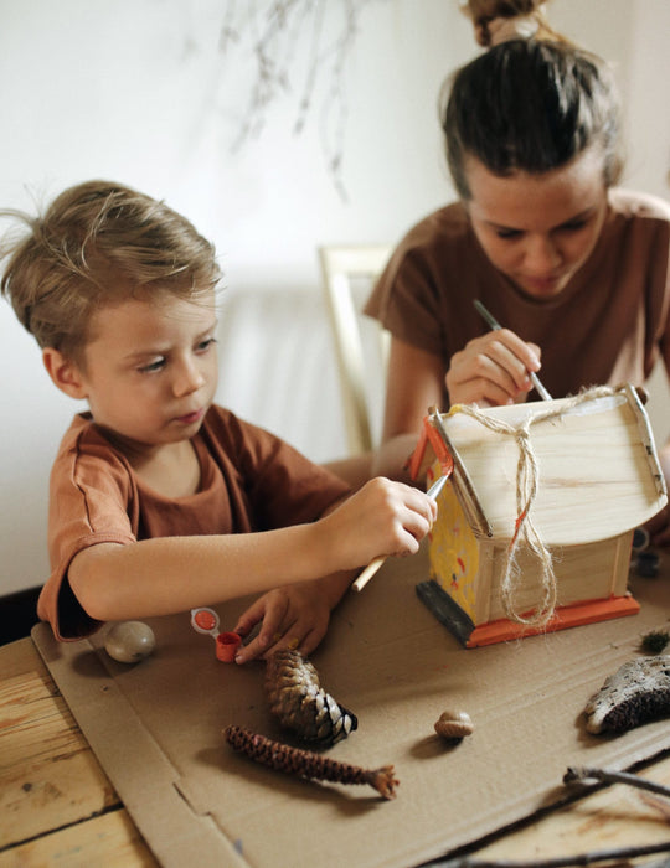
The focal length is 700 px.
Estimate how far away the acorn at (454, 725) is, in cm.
54.0
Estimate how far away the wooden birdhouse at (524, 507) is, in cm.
65.2
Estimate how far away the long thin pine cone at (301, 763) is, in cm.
50.6
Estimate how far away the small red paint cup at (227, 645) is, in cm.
65.8
